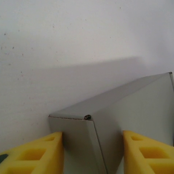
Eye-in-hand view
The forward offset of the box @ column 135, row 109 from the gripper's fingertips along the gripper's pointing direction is 2.7cm.
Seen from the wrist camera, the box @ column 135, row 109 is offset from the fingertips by 3.7cm to the right.
